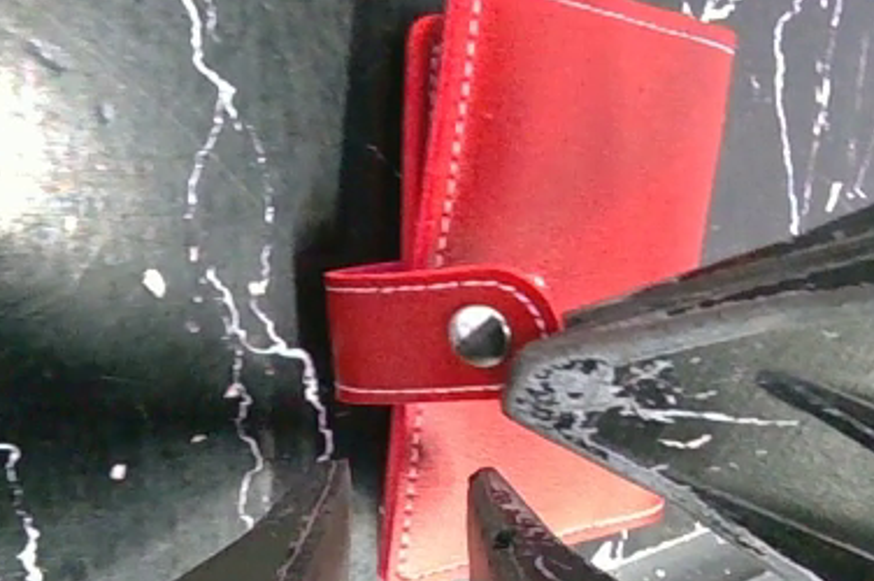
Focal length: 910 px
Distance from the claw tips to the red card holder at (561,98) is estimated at 2.7 inches.
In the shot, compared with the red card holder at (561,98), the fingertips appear lower.
